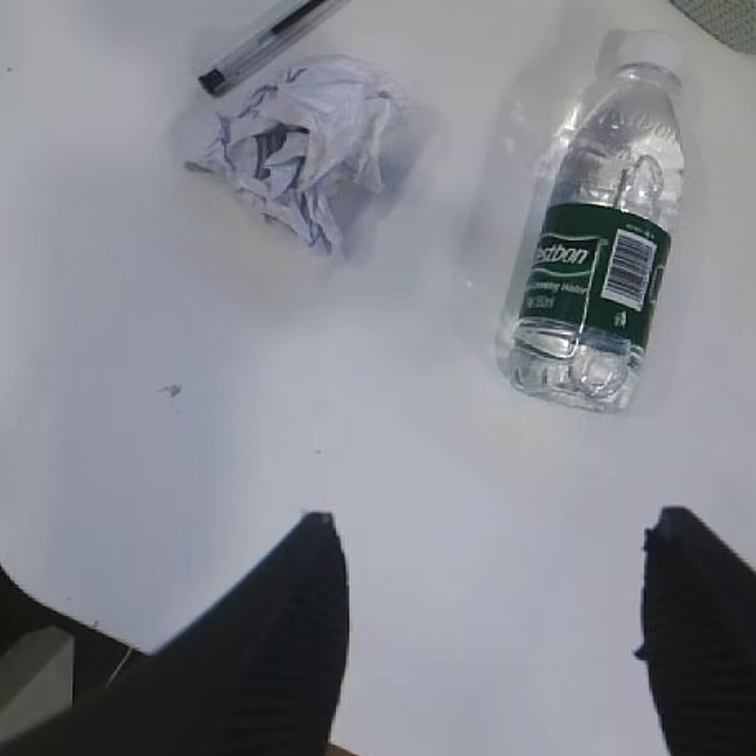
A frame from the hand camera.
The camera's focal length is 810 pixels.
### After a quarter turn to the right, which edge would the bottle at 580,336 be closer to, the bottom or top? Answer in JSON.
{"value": "bottom"}

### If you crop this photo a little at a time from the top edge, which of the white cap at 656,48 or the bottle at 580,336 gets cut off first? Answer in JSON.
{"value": "the white cap"}

